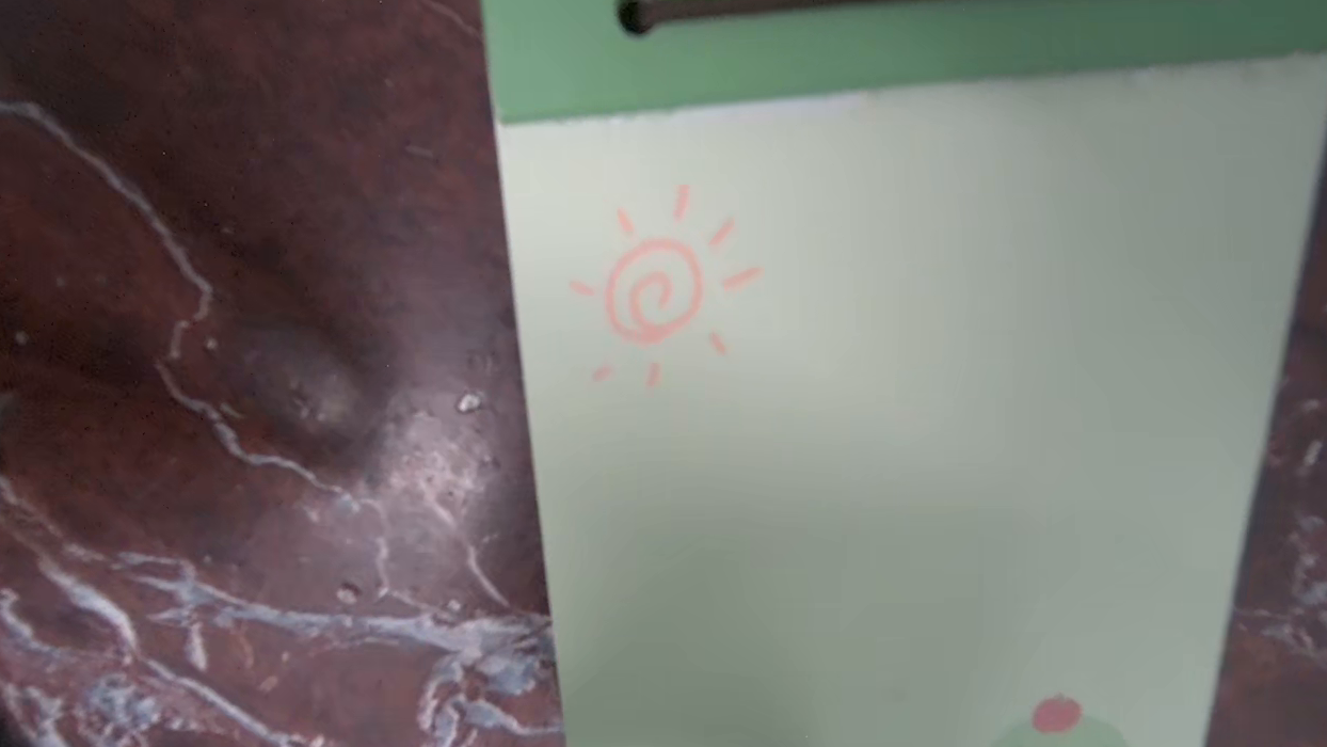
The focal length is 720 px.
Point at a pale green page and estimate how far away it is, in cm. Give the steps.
Location: (895, 495)
Endpoints: (547, 568), (1245, 512)
Span in pixels = sqrt((1245 - 547)^2 + (568 - 512)^2) = 700 px
True span: about 9.1 cm
Distance = focal length * true span / span in pixels = 720 * 9.1 / 700 = 9.4 cm
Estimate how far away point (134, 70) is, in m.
0.090
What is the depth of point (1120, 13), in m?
0.073
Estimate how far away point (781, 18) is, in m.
0.075
